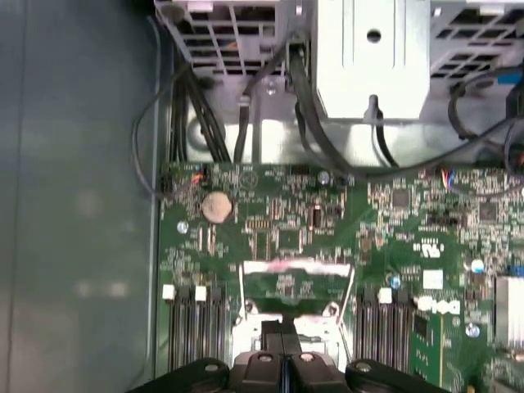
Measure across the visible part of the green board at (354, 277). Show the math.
Actual size ≈ 22.4 cm
Endpoints: (159, 269), (492, 283)
Apparent size = √((492 - 159)² + (283 - 269)²) = 333 px
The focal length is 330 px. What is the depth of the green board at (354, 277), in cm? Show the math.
Distance = focal length · actual size / apparent size = 330 · 22.4 / 333 = 22.2 cm
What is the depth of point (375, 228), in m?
0.217
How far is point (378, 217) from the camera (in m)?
0.217
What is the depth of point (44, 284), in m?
0.112
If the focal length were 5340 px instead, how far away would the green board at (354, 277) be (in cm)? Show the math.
Distance = focal length · actual size / apparent size = 5340 · 22.4 / 333 = 359.2 cm
